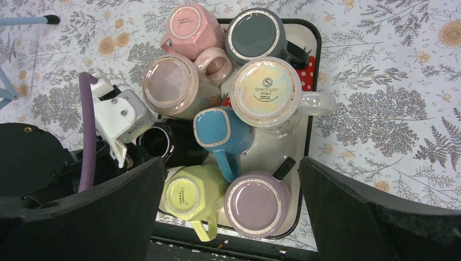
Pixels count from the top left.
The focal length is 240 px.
Query: Which direction in the image, down or up, should the tray @ <290, 145> be moved toward the pink mug @ <194, 33>?
Result: Up
Query: to line up with the purple mug @ <258, 194>, should the gripper go left or right?
Result: Right
Query: Would a person carrying the tray @ <290, 145> over to the dark mug @ <168, 141> have to move it toward the right or the left side of the photo?
Result: Left
Query: Holding the pink mug @ <194, 33> in place, would the gripper need a rightward shift to come in line with it?
Result: No
